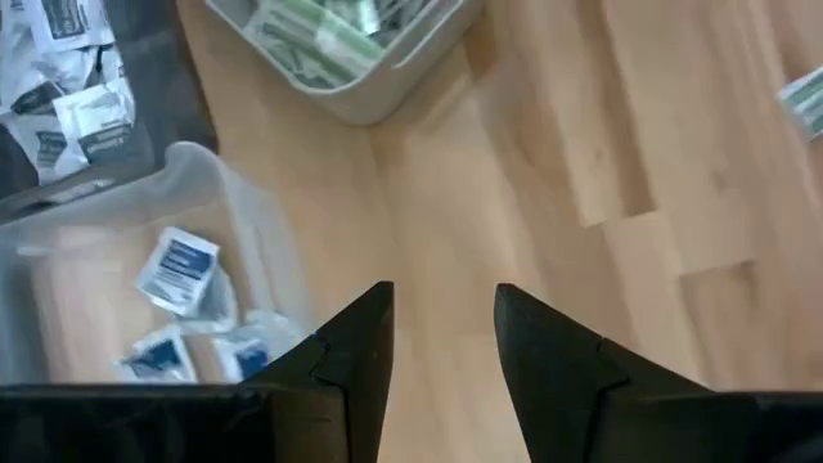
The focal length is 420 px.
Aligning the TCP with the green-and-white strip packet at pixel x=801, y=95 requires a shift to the right.
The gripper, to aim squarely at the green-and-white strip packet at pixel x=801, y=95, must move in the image up.
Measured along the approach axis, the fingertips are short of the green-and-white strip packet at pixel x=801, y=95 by 15.6 centimeters.
